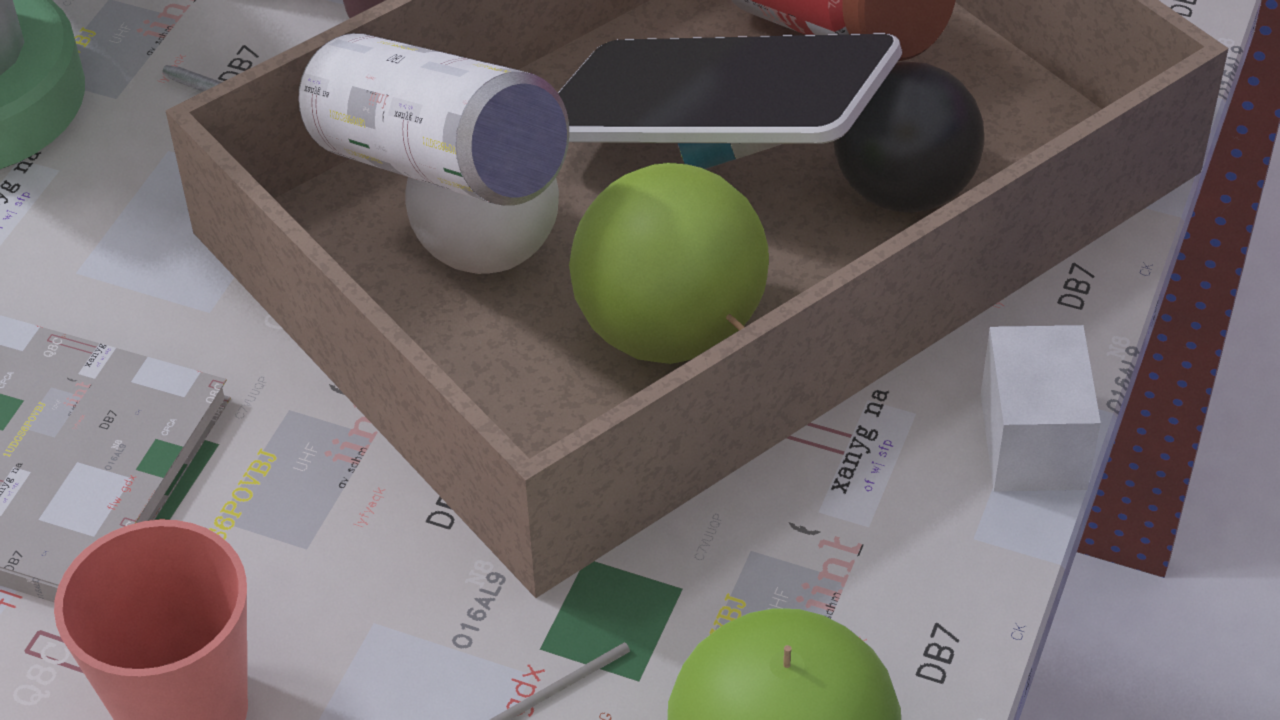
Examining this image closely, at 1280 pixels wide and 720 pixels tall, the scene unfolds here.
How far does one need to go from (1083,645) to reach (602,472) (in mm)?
1126

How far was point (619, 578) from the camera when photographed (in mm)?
943

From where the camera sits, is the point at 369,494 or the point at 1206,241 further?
the point at 1206,241

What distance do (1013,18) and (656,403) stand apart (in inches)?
13.25

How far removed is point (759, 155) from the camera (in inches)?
43.19

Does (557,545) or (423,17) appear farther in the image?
(423,17)

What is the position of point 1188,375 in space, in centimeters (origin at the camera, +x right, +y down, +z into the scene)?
(41.9, 1.2, 181.4)

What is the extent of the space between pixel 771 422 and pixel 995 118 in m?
0.225

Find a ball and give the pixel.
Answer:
(913, 140)

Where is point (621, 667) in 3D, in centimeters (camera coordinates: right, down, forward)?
(-0.7, 11.8, 91.5)

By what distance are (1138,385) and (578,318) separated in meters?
0.911

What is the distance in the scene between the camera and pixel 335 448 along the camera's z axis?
0.990 metres

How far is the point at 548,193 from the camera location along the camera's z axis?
102.0cm

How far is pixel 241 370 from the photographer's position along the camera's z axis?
40.13 inches

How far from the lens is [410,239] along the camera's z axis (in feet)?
3.495

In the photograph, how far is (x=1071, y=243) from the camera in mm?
1049

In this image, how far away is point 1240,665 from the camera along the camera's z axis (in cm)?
194.0

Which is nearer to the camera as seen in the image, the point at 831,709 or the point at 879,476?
the point at 831,709

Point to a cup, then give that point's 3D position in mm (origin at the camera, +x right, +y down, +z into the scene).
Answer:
[158, 622], at (-183, 100, 901)
